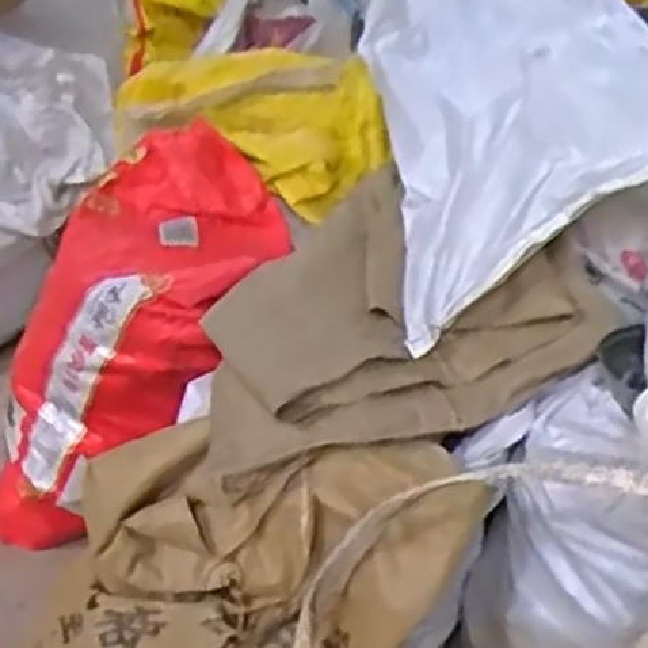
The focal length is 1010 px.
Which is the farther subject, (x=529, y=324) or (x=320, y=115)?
(x=320, y=115)

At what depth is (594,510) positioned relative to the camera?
2.840 ft

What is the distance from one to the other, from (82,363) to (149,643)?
0.303 metres

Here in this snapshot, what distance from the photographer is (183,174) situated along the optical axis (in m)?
1.088

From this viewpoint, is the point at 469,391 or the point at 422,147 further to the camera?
the point at 422,147

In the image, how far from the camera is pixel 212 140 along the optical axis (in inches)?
42.89

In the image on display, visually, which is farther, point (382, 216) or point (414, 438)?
point (382, 216)

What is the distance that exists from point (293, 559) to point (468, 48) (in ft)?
2.010

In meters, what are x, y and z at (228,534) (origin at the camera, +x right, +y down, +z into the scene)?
(-0.088, 0.193, 0.908)

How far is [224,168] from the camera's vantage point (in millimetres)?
1104

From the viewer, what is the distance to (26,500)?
1140 millimetres

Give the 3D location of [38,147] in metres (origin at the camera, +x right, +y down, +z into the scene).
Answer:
(-0.361, -0.223, 1.267)

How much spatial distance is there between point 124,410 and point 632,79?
587mm

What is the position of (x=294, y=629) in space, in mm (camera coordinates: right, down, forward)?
(-27, 284, 917)

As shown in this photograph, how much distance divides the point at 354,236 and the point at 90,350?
0.291 metres

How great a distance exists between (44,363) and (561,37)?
0.609 m

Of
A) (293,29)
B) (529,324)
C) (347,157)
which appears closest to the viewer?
(529,324)

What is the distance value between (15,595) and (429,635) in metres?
0.469

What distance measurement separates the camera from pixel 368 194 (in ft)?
3.511

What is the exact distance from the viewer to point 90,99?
3.972 ft

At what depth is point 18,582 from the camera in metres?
1.124

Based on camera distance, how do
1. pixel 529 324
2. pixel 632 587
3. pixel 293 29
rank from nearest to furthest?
pixel 632 587 → pixel 529 324 → pixel 293 29

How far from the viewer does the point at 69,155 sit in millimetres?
1259
